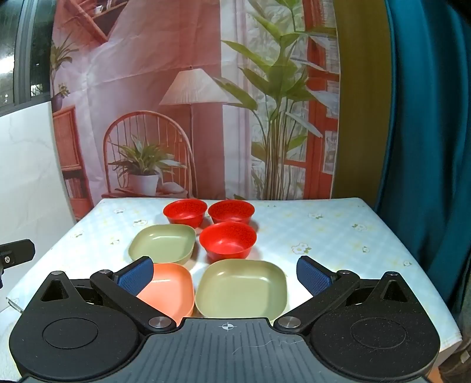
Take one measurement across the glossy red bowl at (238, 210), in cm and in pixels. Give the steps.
Real size ≈ 11.6 cm
Edge pixels: (208, 211), (254, 211)
Apparent size = 254 - 208 = 46 px
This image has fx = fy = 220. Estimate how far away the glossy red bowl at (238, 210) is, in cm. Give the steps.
Depth = focal length * real size / apparent size = 220 * 11.6 / 46 = 55.5 cm
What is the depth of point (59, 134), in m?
0.781
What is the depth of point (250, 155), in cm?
72.6
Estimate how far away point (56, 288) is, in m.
0.068
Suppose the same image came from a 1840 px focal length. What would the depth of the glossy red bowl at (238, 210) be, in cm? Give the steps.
Depth = focal length * real size / apparent size = 1840 * 11.6 / 46 = 464.0 cm
